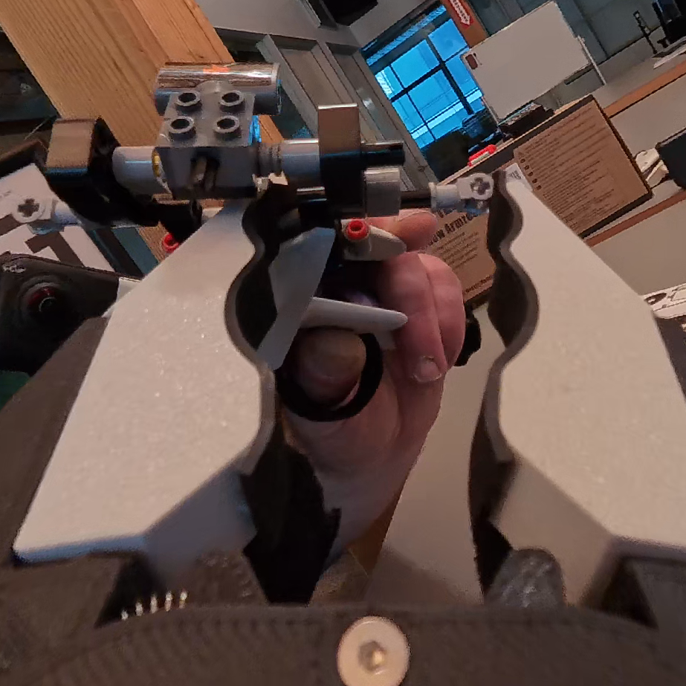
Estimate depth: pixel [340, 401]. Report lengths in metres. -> 0.222 metres
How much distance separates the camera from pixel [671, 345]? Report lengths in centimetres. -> 8.5 centimetres
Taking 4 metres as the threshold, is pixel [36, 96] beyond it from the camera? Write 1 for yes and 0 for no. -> 0
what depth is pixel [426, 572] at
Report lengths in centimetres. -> 35.9 centimetres
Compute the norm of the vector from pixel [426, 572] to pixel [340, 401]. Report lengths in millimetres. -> 179 millimetres
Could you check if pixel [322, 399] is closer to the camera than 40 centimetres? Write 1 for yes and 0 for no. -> 1
